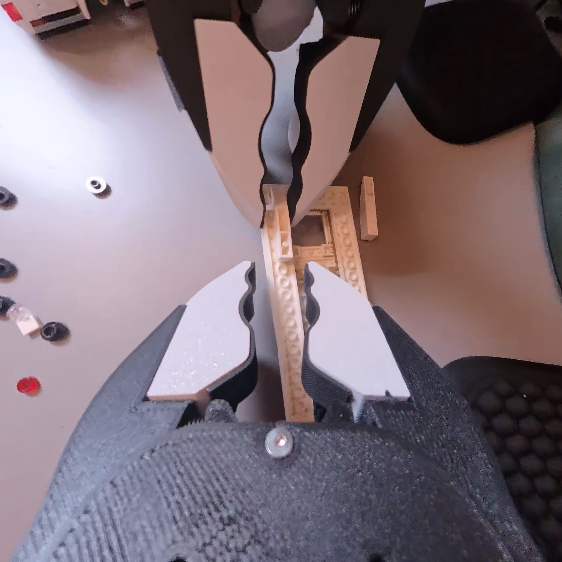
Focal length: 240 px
3D dist point (304, 110) to point (507, 0) (inches) = 12.1
greater camera distance (point (543, 197), point (543, 443)) = point (543, 197)
point (507, 0) depth estimate (inches) = 8.9
point (22, 286) observed depth (inches) = 5.2
